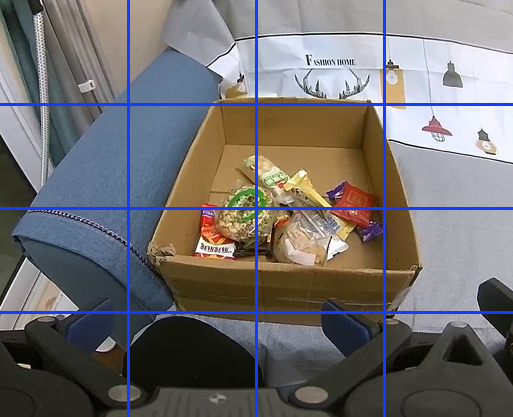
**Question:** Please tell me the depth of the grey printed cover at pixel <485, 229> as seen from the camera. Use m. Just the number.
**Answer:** 0.450

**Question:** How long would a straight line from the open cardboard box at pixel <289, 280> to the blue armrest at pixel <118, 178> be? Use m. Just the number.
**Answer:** 0.247

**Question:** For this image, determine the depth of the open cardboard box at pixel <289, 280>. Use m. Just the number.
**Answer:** 0.308

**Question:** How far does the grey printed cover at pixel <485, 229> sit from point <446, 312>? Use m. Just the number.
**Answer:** 0.192

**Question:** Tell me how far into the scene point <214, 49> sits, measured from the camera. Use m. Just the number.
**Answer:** 0.674

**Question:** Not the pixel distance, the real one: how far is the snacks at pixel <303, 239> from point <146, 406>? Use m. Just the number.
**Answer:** 0.338

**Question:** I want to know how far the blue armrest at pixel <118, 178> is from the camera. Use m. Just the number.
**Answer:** 0.379

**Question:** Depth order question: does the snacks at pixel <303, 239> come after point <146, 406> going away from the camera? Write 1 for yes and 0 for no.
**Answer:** 1

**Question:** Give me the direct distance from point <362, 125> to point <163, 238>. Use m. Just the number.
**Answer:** 0.395

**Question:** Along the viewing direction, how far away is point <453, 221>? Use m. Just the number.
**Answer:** 0.472

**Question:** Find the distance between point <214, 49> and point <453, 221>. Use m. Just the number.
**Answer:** 0.614

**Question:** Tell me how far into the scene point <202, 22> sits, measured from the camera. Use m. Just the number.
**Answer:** 0.666

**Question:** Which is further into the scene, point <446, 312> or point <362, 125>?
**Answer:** point <362, 125>

